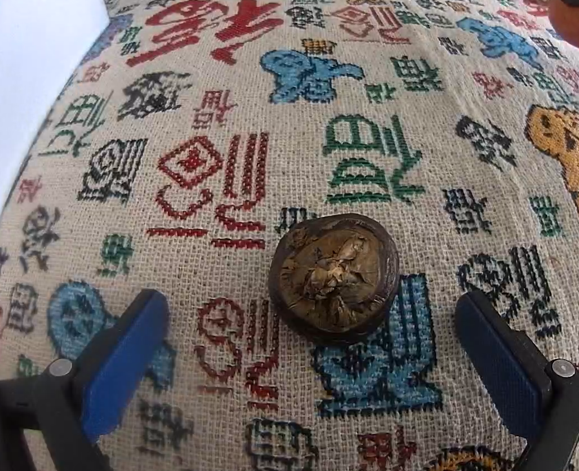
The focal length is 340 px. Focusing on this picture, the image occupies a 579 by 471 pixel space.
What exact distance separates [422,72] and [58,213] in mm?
215

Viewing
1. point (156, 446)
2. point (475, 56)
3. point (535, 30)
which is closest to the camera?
point (156, 446)

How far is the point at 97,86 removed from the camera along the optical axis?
0.632 ft

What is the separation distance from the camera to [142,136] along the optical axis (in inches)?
6.35

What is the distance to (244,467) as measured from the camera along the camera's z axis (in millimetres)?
88

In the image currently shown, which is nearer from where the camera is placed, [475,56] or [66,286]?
[66,286]

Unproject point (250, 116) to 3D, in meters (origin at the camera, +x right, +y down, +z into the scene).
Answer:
(-0.020, -0.059, 0.164)

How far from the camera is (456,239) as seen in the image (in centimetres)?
12.3

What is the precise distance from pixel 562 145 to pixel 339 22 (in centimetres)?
17.4

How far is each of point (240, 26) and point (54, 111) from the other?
14.8 centimetres

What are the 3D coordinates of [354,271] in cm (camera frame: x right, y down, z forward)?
(1.8, 1.0, 9.3)

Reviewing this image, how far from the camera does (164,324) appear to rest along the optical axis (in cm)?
10.9

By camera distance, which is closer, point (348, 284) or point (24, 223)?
point (348, 284)

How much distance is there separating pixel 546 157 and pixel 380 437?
0.515 ft

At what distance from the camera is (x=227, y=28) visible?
217 millimetres

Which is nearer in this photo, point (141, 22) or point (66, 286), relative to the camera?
point (66, 286)

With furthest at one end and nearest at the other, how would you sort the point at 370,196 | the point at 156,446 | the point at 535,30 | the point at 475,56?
the point at 535,30 → the point at 475,56 → the point at 370,196 → the point at 156,446

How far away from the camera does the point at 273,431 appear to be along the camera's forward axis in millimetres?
94

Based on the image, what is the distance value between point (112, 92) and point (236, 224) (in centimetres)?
13.7

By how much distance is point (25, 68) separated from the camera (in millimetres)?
154

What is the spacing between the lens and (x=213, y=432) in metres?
0.09

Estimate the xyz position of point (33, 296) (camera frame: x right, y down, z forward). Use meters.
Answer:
(-0.111, 0.030, 0.118)
